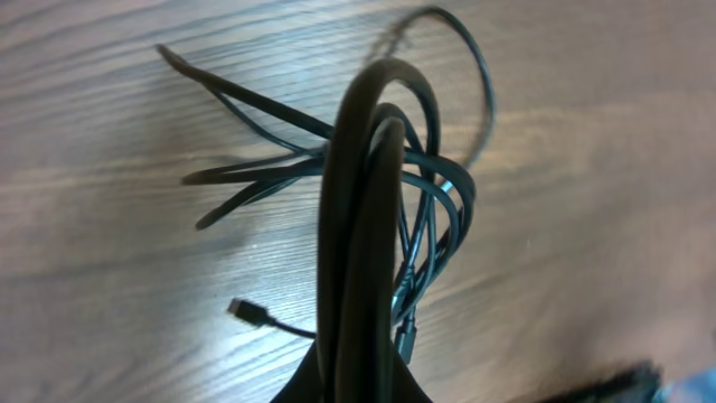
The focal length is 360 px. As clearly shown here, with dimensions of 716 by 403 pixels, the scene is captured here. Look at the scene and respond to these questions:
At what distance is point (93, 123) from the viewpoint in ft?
0.83

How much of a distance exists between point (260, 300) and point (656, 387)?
0.55 metres

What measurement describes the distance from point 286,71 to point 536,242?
31.2 cm

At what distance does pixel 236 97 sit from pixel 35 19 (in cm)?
12.8

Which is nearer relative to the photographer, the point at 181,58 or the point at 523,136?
the point at 181,58

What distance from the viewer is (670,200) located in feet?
1.46

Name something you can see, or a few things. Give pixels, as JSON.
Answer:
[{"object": "cables", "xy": [449, 191]}]

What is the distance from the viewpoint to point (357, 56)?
29.4 centimetres

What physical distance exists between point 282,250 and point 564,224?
0.31 m

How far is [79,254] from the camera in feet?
0.88

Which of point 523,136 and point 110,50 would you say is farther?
point 523,136

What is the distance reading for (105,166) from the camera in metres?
0.26

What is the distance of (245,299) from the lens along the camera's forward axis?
1.034 ft

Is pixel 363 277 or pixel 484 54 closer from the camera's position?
pixel 363 277

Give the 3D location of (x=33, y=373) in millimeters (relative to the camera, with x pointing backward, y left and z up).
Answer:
(-278, 251, -132)

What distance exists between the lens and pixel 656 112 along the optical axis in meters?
0.41

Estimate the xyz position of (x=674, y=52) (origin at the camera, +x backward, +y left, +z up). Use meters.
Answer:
(-0.392, -0.342, 0.163)

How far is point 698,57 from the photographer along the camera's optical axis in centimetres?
40.3
